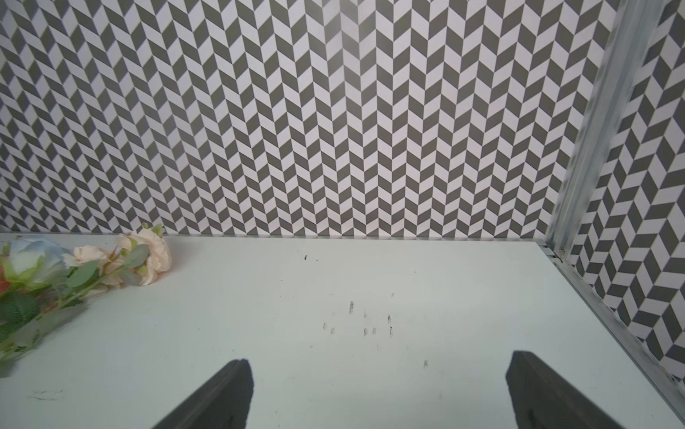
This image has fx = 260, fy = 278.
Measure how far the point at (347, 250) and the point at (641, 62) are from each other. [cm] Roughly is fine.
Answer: about 46 cm
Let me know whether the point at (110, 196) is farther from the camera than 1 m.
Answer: no
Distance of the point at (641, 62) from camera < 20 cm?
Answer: no
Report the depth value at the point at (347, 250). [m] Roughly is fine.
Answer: about 0.47 m
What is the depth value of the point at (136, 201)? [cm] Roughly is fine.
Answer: about 52 cm
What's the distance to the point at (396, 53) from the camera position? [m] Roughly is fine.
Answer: about 0.38 m
